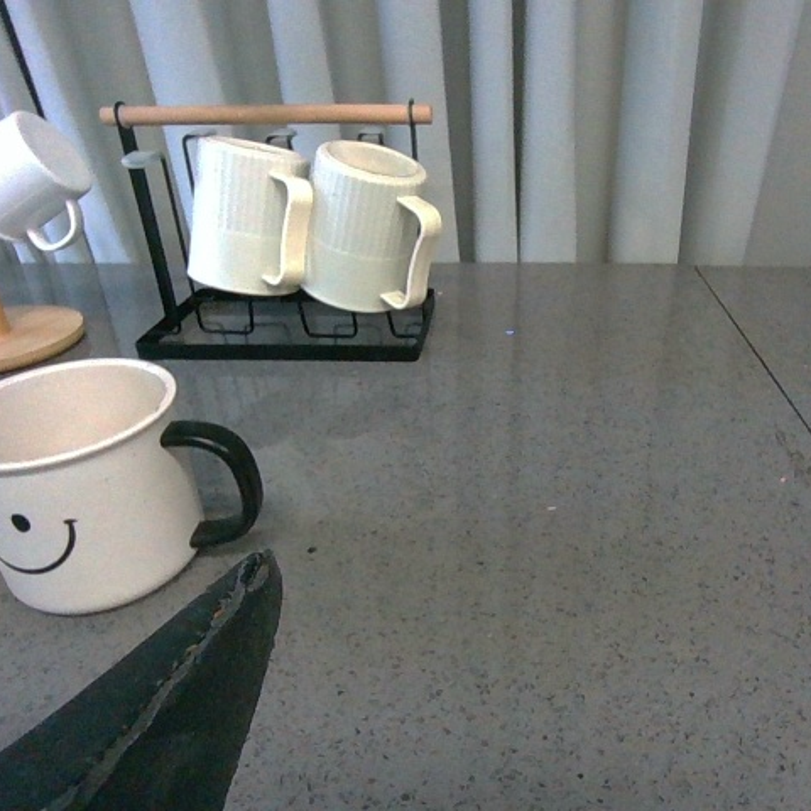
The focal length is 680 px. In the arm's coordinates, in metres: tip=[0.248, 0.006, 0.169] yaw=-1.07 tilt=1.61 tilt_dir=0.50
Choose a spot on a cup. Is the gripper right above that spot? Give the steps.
Cup: pixel (63, 482)
Going straight down, the gripper lands: below the image
Offset right in the image ≈ -0.163 m
Offset up in the image ≈ 0.127 m
Image right, in the arm's axes = (cos(yaw), sin(yaw)) = (cos(-1.07), sin(-1.07)) = (0.480, -0.877)
Image up, in the arm's axes = (-sin(yaw), cos(yaw)) = (0.877, 0.480)
Move = offset right · image right + offset up · image up = -0.163 · (0.480, -0.877) + 0.127 · (0.877, 0.480) = (0.033, 0.204) m
New position = tip + move = (0.248, 0.006) + (0.033, 0.204) = (0.281, 0.210) m
Length of the move = √(0.033² + 0.204²) = 0.207 m
Lined up (within 0.02 m)? 0.207 ≥ 0.02, so no
